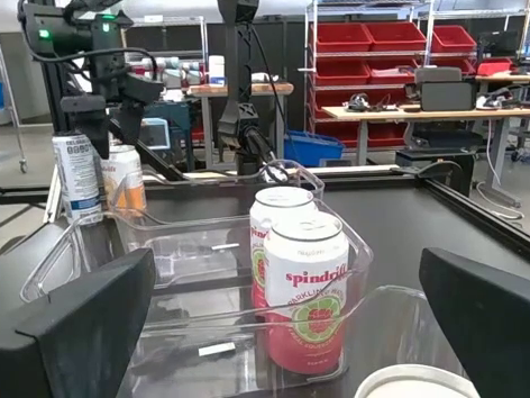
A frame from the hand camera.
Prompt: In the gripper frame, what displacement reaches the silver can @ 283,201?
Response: 0.6 in right, 2.4 in down, 8.2 in forward

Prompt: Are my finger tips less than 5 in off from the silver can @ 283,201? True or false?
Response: false

